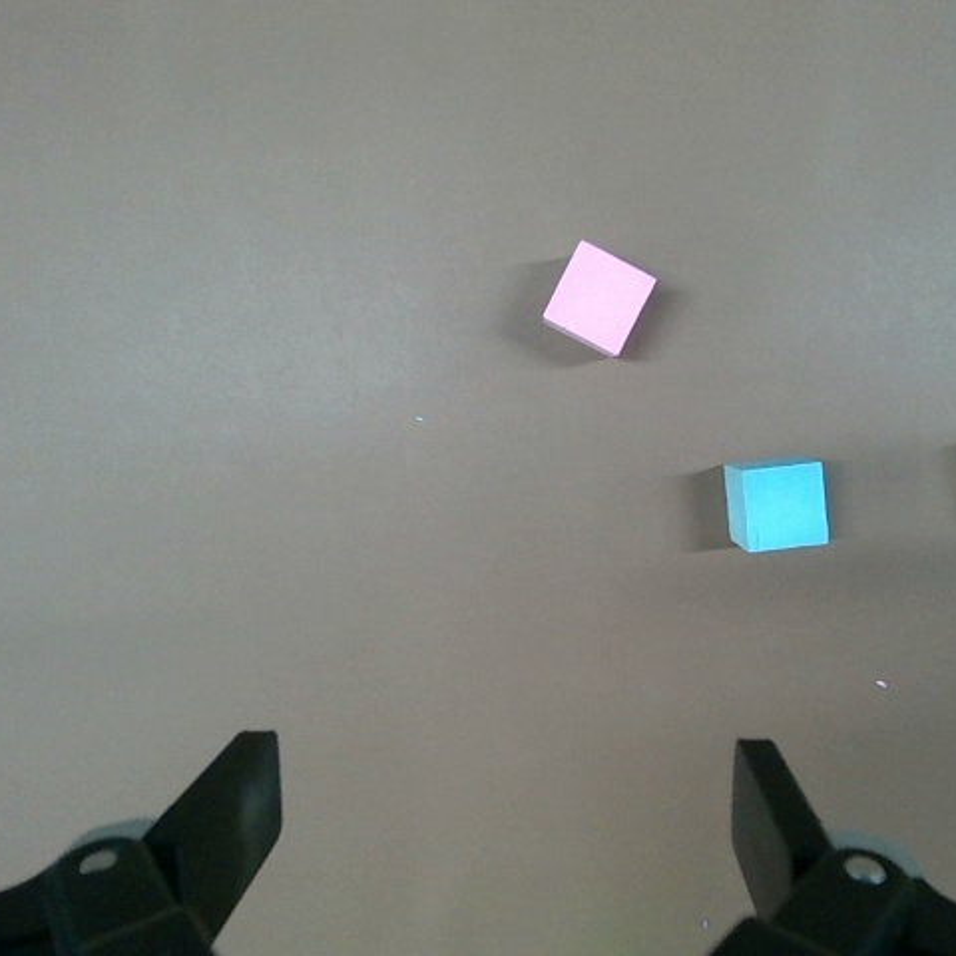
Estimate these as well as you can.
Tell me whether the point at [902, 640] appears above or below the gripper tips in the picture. above
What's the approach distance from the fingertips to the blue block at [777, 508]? 15.7 in
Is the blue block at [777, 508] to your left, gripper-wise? no
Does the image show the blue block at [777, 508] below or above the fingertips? above
